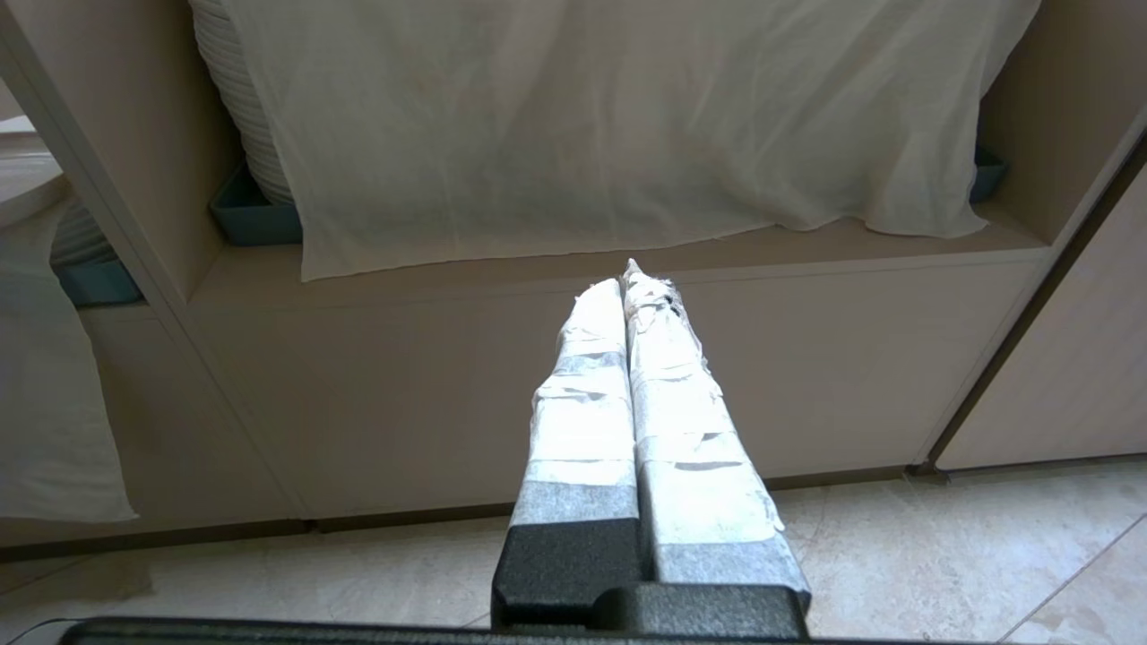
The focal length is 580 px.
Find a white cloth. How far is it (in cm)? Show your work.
Location: (504, 128)
Edges: (275, 139), (974, 139)
Size in pixels = 974 - 275 = 699 px
Physical size ≈ 62.0 cm
Distance = focal length × physical size / size in pixels = 580 × 62.0 / 699 = 51.4 cm
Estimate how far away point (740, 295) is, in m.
0.54
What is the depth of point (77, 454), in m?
0.55
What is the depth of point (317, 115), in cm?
47.8
